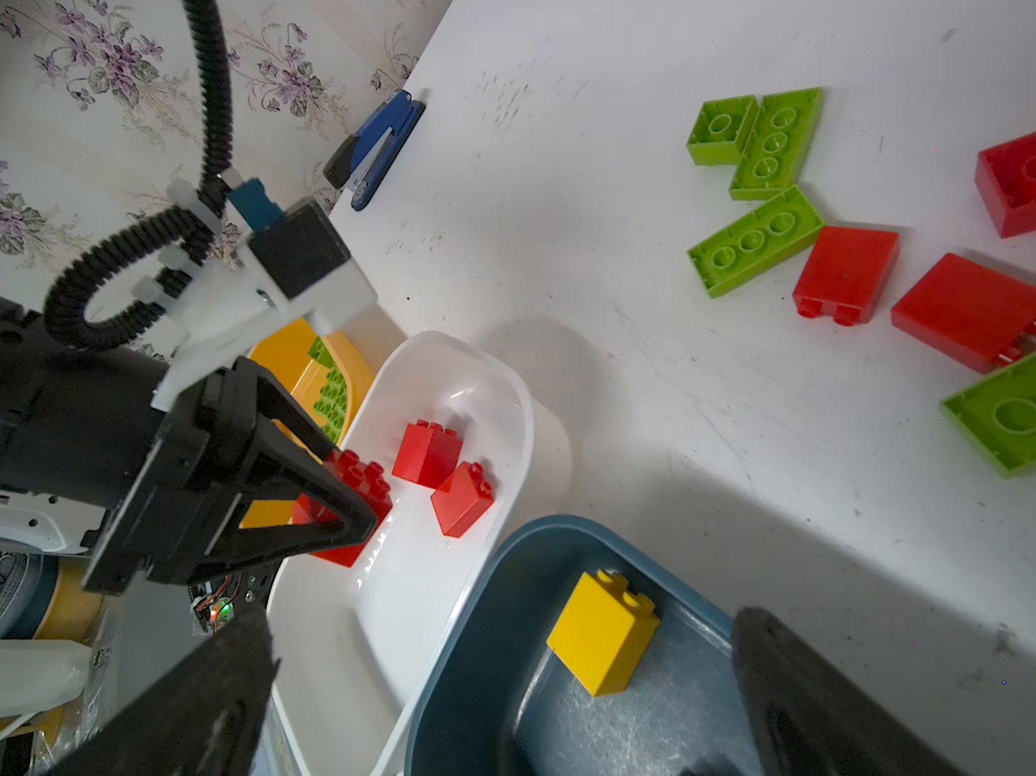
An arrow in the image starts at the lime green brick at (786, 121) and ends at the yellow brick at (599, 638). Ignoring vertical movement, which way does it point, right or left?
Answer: left
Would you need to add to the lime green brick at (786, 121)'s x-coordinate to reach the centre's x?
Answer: no
